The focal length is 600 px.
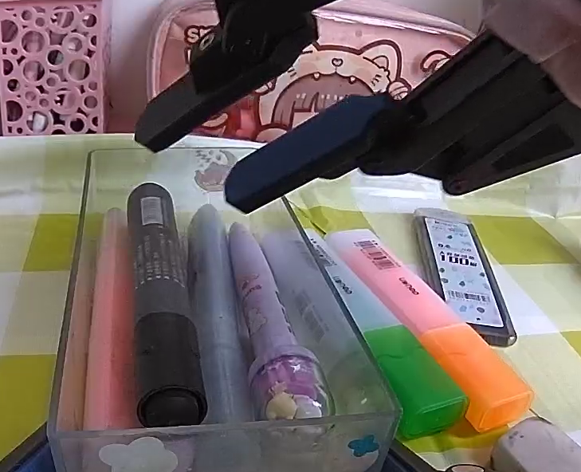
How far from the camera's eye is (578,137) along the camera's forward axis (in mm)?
151

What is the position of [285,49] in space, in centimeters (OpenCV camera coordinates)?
(0.0, -4.5, 13.8)

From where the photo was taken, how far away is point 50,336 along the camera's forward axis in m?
0.200

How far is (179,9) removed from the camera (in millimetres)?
330

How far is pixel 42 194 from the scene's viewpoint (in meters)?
0.285

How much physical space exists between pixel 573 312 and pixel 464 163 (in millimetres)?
134

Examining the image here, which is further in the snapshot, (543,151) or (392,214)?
(392,214)

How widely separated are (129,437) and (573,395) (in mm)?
172

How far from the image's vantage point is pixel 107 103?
38.3cm

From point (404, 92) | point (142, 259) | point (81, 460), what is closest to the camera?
point (81, 460)

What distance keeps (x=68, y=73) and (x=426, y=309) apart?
10.46 inches

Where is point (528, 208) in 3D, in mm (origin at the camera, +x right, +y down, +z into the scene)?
(149, -20, 352)

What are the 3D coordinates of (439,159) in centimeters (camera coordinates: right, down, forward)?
(4.4, -2.3, 17.0)

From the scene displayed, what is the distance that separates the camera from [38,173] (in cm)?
27.9

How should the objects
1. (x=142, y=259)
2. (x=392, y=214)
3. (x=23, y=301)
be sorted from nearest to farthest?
1. (x=142, y=259)
2. (x=23, y=301)
3. (x=392, y=214)

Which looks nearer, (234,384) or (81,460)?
(81,460)

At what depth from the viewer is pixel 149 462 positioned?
10.9 cm

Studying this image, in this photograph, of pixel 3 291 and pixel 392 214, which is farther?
pixel 392 214

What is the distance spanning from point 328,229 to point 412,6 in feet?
0.818

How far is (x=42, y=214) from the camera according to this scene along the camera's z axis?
10.99 inches

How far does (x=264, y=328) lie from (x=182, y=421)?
4.4cm

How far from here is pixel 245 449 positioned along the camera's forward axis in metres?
0.112

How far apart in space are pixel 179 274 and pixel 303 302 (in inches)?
1.53
